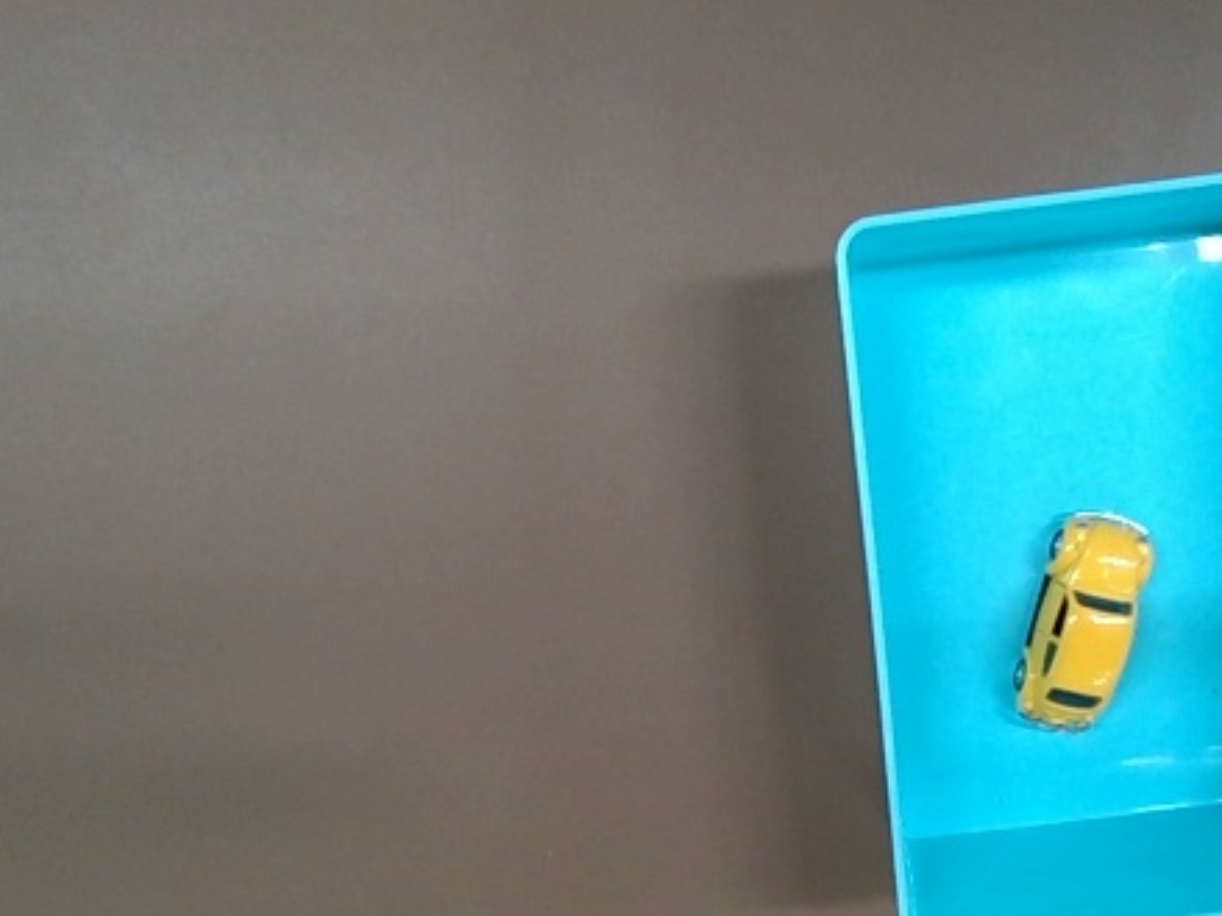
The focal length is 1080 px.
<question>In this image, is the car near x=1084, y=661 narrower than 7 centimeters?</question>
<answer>Yes.</answer>
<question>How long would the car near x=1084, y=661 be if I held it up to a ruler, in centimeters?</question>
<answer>11.0 centimeters.</answer>
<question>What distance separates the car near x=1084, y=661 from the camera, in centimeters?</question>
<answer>52.7 centimeters.</answer>
